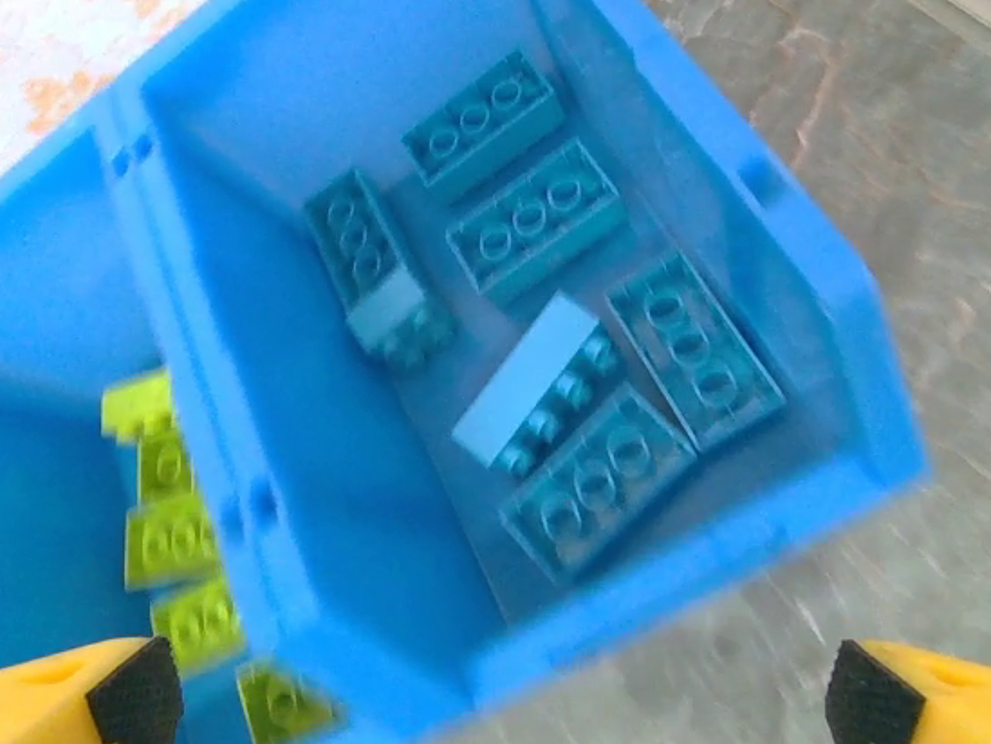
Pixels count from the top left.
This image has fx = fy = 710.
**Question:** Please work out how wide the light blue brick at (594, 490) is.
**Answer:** 3.5cm

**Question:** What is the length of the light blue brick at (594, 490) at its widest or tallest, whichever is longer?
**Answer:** 6.5cm

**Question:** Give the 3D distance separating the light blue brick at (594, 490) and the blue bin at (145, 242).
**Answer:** 16.6cm

